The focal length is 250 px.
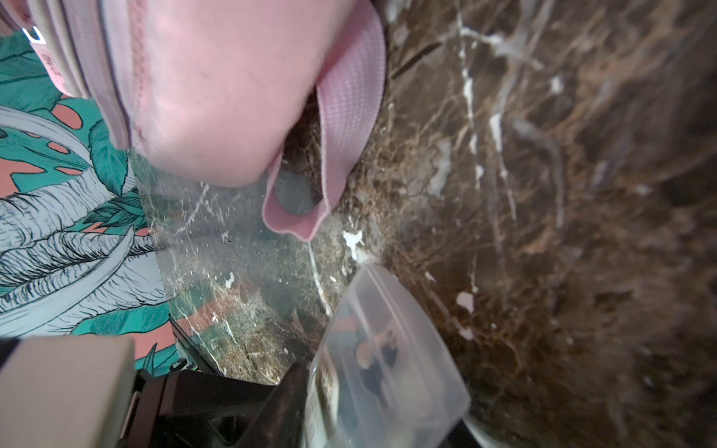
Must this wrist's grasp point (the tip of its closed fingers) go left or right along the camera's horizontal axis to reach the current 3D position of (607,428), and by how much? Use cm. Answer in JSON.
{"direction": "right", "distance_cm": 6.2}

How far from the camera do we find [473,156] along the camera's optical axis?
0.069 metres

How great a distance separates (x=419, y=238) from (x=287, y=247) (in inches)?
3.53

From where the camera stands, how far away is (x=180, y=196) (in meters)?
0.304

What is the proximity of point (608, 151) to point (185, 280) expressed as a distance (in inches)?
18.35

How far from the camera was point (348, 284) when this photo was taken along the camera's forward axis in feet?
0.387

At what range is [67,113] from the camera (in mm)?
515

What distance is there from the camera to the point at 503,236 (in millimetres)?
68

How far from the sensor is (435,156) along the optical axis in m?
0.077

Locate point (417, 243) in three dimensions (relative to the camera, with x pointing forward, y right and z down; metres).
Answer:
(0.088, 0.021, 0.004)

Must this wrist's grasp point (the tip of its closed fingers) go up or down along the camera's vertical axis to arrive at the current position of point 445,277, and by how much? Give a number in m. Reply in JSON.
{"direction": "up", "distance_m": 0.036}

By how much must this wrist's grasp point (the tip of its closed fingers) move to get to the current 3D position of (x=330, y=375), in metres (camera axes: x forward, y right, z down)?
(0.002, -0.009, 0.001)

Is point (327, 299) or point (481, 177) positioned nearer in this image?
point (481, 177)

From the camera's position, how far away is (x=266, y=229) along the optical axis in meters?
0.164

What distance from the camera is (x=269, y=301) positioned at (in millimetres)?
184

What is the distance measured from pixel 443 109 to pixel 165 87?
0.072m

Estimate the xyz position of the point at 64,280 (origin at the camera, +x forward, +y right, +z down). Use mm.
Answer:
(506, -588, 91)

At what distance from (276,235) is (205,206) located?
131mm

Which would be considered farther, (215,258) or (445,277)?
(215,258)

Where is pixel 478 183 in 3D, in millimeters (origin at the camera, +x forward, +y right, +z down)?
(70, 34, -13)

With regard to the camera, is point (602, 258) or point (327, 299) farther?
point (327, 299)

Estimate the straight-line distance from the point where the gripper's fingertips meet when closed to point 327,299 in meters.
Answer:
0.044

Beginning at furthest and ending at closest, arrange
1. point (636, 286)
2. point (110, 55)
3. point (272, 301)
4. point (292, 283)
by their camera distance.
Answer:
point (272, 301)
point (292, 283)
point (110, 55)
point (636, 286)

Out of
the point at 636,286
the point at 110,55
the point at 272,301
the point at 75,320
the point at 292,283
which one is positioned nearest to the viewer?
the point at 636,286

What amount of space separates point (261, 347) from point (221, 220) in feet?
0.356

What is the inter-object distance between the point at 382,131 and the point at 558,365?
0.082 metres

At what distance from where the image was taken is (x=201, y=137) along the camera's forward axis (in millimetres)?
73
